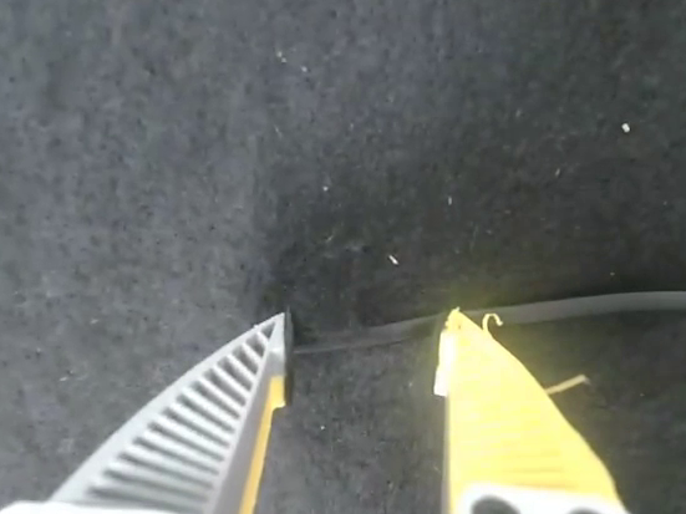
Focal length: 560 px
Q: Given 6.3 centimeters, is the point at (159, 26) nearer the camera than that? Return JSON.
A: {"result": false}
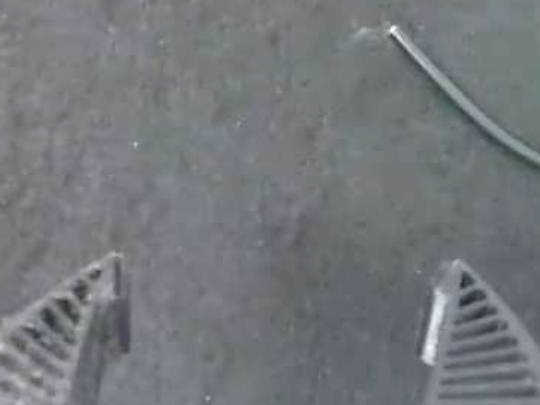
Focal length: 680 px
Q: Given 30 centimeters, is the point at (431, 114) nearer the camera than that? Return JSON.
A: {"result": true}
